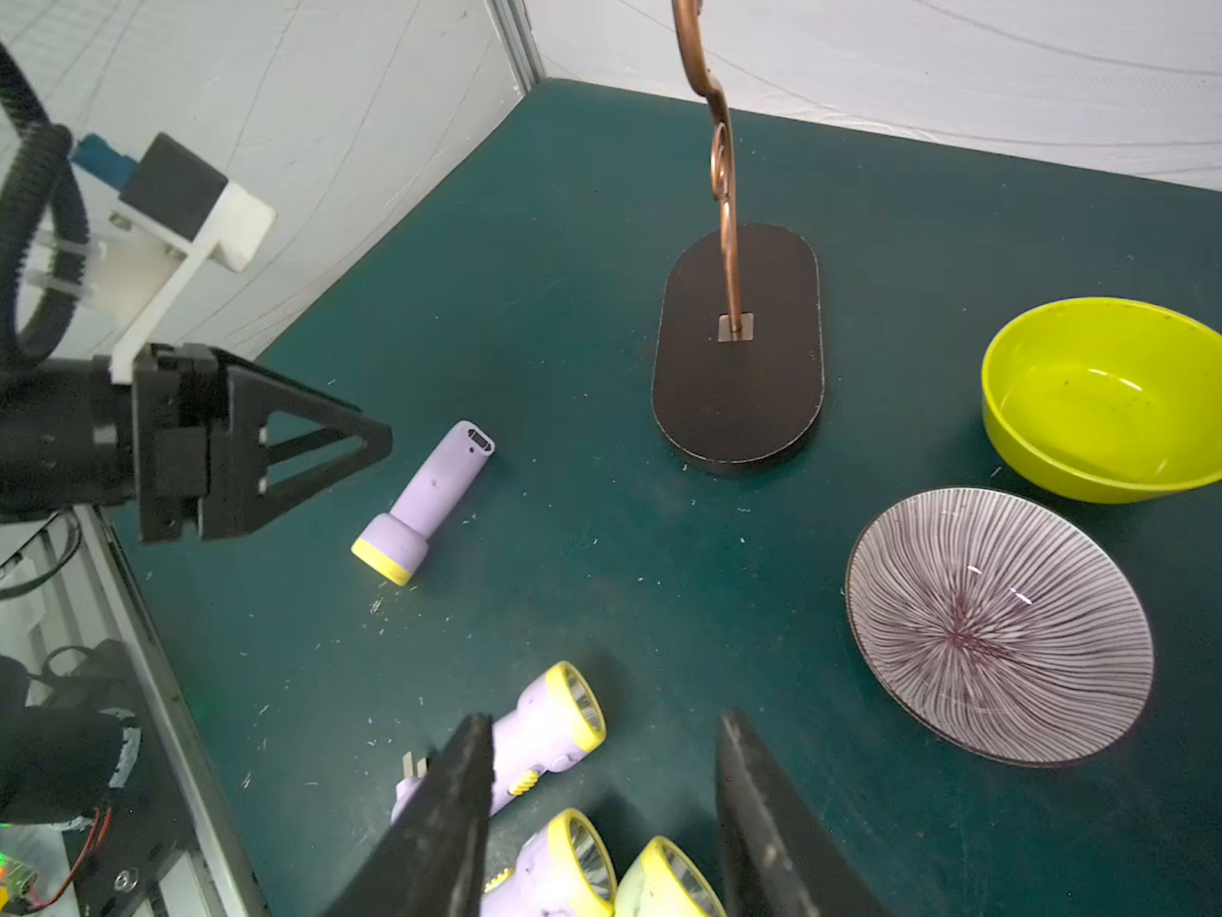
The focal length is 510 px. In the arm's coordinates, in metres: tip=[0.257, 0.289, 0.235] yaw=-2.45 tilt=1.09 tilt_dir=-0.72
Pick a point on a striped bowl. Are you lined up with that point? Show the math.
Striped bowl: pixel (995, 629)
Where the gripper would land, going straight down: (713, 798)
Error right in the picture ≈ 0.153 m
Error up in the picture ≈ 0.068 m
Picture right, in the arm's axes = (cos(yaw), sin(yaw)) = (cos(-2.45), sin(-2.45)) = (-0.770, -0.638)
Picture up, in the arm's axes = (-sin(yaw), cos(yaw)) = (0.638, -0.770)
Move = error right × picture right + error up × picture up = 0.153 × (-0.770, -0.638) + 0.068 × (0.638, -0.770) = (-0.074, -0.150) m
New position = tip + move = (0.257, 0.289) + (-0.074, -0.150) = (0.183, 0.139) m
Length of the move = √((-0.074)² + (-0.150)²) = 0.167 m
Lined up (within 0.02 m)? 0.167 ≥ 0.02, so no
